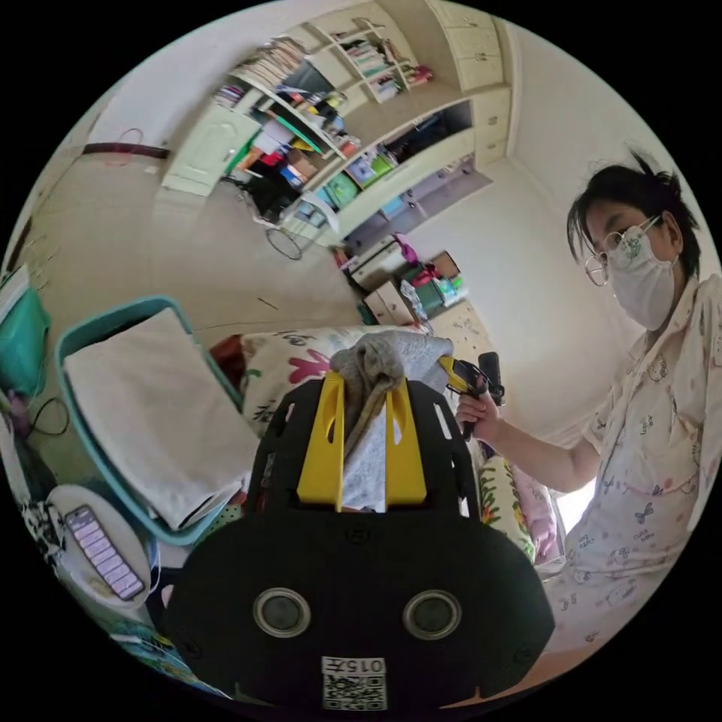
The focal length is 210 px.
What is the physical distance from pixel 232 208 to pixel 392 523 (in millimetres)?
2633

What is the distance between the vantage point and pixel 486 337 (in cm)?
293.0

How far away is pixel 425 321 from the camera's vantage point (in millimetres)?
2878

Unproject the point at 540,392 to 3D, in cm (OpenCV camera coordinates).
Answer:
(287.5, 38.8, 271.9)

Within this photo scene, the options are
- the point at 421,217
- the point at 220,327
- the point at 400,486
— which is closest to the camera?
the point at 400,486

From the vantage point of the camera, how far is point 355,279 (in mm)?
3060

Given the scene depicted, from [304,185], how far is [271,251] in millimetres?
967

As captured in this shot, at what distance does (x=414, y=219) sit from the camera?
2.86 meters

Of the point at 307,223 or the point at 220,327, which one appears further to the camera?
the point at 307,223

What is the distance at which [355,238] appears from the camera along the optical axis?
3.24m

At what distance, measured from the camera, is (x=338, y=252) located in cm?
312.5

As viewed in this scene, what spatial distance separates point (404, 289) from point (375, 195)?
1.45m

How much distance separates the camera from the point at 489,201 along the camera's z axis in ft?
7.77

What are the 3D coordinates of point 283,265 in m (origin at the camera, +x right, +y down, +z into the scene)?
(-0.818, -1.055, 1.926)

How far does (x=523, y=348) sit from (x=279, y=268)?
3.49 meters

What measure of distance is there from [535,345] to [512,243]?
1633 mm

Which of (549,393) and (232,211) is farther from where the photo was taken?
(549,393)

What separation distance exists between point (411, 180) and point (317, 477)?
141.74 inches

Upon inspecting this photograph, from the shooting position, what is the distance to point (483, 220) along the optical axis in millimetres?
2497

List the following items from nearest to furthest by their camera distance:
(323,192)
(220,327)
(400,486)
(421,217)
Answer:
(400,486) < (220,327) < (323,192) < (421,217)

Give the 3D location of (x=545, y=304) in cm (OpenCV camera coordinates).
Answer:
(281.7, -99.2, 246.0)

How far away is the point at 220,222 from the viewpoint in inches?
53.70
